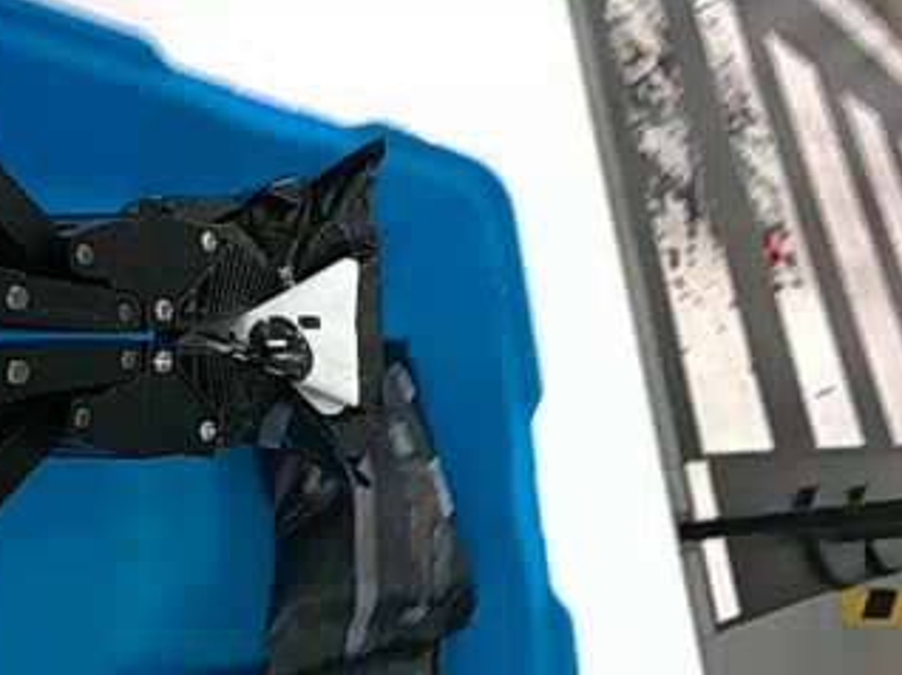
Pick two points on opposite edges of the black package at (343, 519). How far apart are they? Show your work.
Actual size ≈ 6.9 cm
Endpoints: (279, 519), (452, 519)
Size in pixels = 452 − 279 = 173 px
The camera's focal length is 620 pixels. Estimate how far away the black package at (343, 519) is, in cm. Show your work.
Distance = focal length × actual size / size in pixels = 620 × 6.9 / 173 = 24.7 cm
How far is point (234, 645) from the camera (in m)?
0.23
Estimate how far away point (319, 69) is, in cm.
35.5
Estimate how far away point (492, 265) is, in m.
0.29
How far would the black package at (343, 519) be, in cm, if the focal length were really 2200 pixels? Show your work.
Distance = focal length × actual size / size in pixels = 2200 × 6.9 / 173 = 87.7 cm
